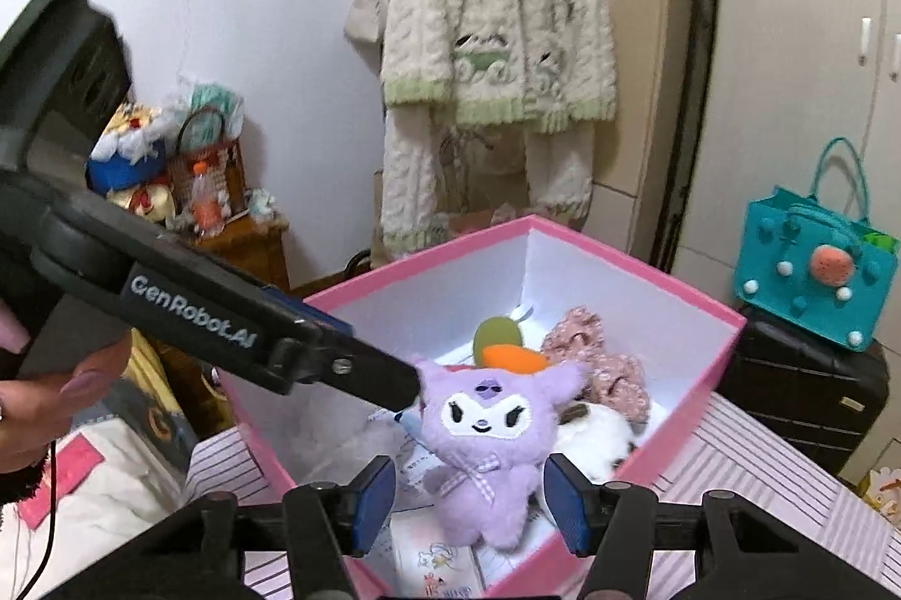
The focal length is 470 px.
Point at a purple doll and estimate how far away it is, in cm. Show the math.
Pixel: (490, 423)
Endpoints: (502, 370), (502, 549)
Size in the image = 549 − 370 = 179 px
True size ≈ 9.8 cm
Distance from the camera = focal length × true size ÷ size in the image = 470 × 9.8 ÷ 179 = 25.7 cm
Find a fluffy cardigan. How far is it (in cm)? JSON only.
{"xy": [497, 17], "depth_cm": 71.5}
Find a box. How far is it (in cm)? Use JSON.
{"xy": [427, 302], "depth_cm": 34.7}
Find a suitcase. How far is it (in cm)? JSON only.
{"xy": [821, 394], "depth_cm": 66.7}
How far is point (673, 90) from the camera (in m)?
0.940
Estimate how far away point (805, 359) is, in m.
0.668
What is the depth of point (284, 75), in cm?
108.5
